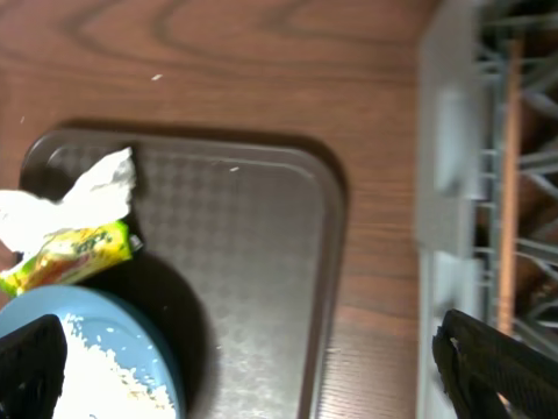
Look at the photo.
> Is the gripper's right side, from the camera's view, the side facing the yellow-green snack wrapper?
A: no
B: yes
A
> Judging by the camera image, is 'the gripper is not to the left of the rice' false or true?
A: false
B: true
B
> A card covers exactly one half of the image, right or left. Which half must it be if the rice is hidden?
A: left
B: right
A
> Is the yellow-green snack wrapper lost if only the right half of the frame is kept?
A: yes
B: no
A
